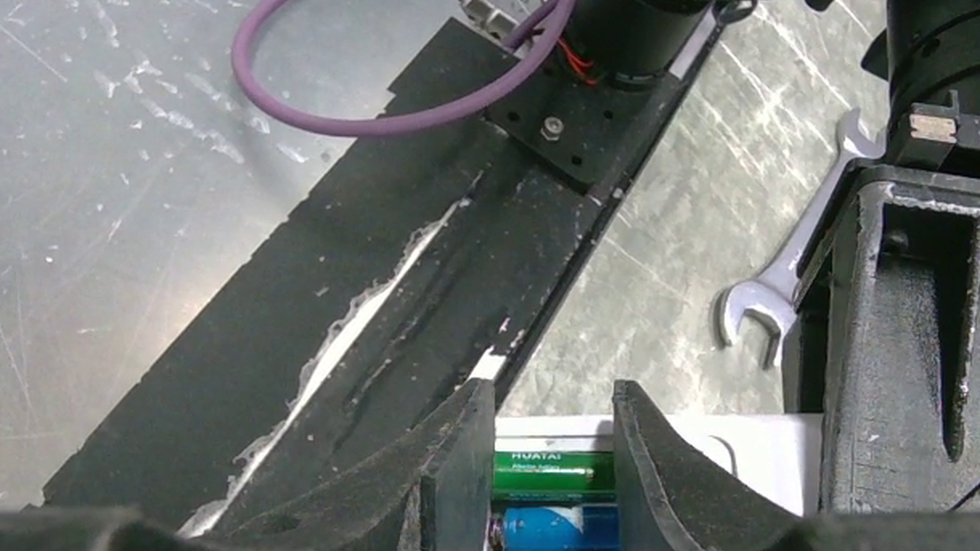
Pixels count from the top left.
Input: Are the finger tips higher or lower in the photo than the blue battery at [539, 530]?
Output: higher
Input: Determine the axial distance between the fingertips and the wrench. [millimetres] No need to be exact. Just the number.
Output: 171
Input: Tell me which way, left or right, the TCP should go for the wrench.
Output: right
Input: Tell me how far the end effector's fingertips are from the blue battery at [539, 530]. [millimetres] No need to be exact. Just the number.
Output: 27
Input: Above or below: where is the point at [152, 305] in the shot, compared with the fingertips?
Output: above
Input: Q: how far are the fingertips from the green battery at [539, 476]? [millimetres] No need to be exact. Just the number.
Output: 17
